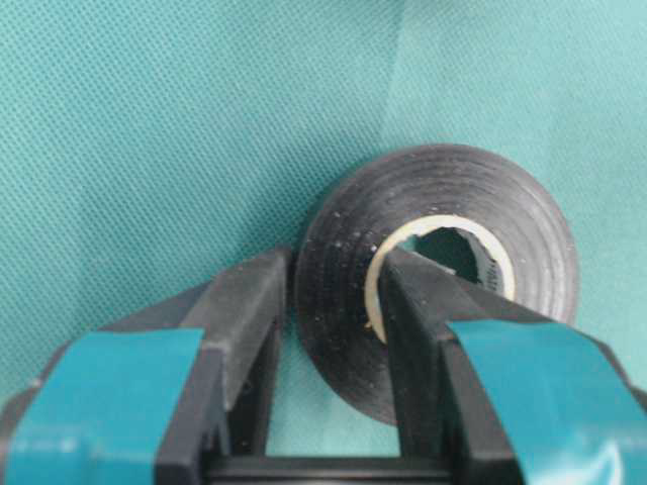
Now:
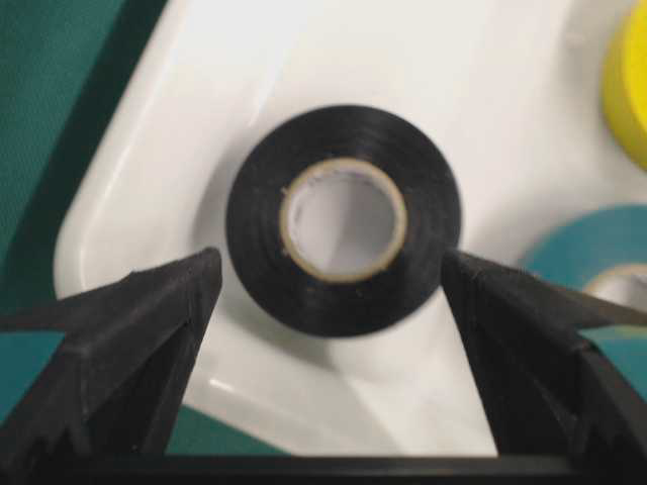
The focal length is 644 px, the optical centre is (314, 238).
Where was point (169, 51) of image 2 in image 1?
out of view
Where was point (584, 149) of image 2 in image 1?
out of view
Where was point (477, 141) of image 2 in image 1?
out of view
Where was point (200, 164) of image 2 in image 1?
out of view
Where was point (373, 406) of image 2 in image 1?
out of view
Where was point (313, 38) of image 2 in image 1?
out of view
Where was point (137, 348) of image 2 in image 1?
on the gripper
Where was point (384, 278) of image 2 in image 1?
out of view
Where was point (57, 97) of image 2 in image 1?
out of view
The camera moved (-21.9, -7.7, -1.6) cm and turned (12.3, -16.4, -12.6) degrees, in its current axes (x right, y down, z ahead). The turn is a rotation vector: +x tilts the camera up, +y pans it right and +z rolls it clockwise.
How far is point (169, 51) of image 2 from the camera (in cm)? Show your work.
In image 1: out of view, so can't triangulate
Depth by eye ≈ 17.2 cm
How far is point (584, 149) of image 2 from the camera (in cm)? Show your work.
In image 1: out of view, so can't triangulate
Depth by eye ≈ 20.1 cm
